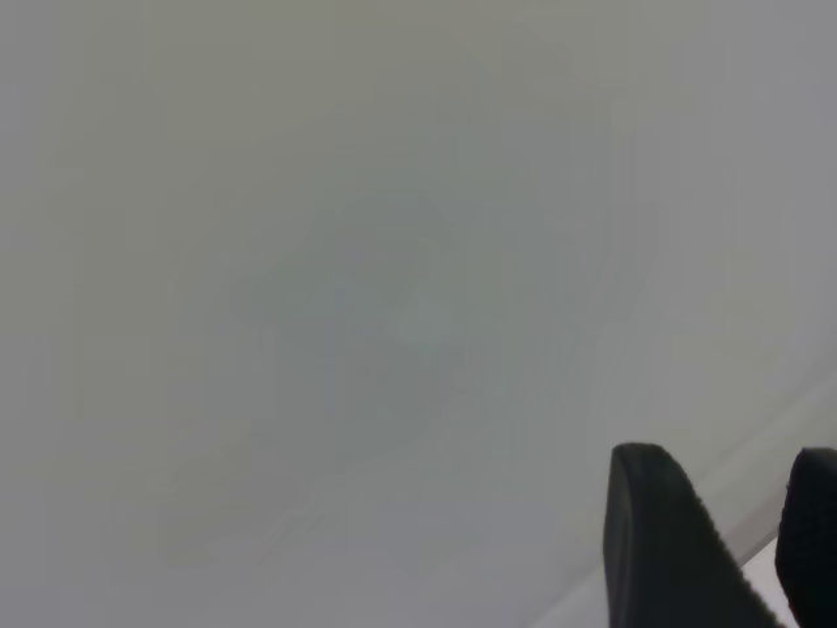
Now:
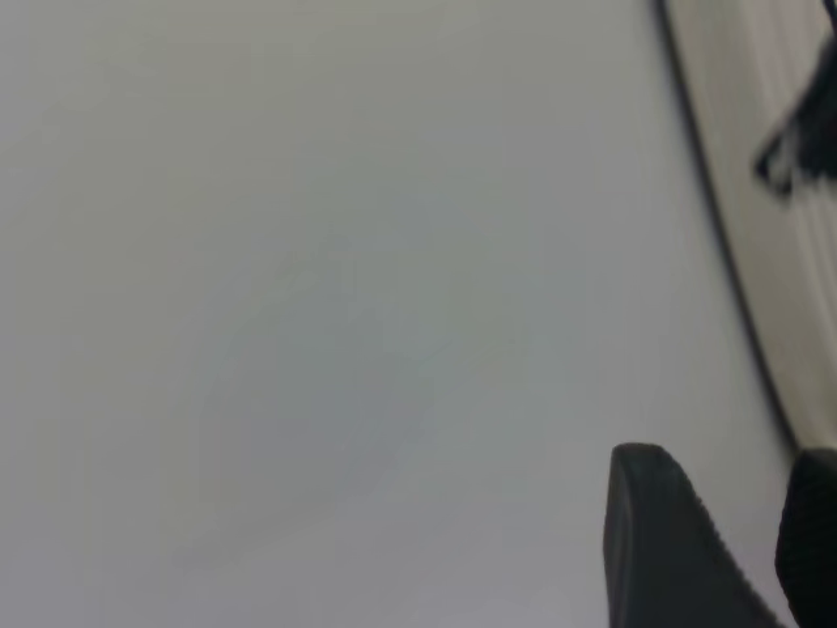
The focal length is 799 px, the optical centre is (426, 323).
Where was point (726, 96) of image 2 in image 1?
out of view
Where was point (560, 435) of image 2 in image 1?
[792, 195]
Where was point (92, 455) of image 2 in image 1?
[187, 195]
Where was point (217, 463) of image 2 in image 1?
[358, 216]
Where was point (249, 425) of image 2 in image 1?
[401, 164]
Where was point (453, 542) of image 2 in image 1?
[641, 329]
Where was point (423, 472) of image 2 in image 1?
[618, 240]
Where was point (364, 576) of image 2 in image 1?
[532, 367]
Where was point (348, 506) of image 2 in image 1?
[521, 281]
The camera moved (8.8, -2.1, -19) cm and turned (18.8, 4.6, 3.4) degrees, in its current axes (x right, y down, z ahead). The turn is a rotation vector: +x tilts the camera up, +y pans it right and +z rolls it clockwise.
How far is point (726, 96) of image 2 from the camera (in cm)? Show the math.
Same point in image 1: out of view, so can't triangulate
Depth ≈ 108.7 cm
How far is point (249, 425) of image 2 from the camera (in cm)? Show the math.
Same point in image 1: (401, 164)
Lens distortion: small
With the camera's turn undone = (401, 164) rotated by (-18.8, -4.6, -3.4) degrees = (335, 432)
Disparity in x = 335 − 249 = 86 px
Pixels from centre = 335 − 426 = -91 px
Depth = (focal length × move right − pixels from centre × move ahead) ÷ disparity = (799 × 8.8 − (-91) × (-19)) ÷ 86 = (7031.2 − 1729) ÷ 86 = 5302.2 ÷ 86 = 61.7 cm
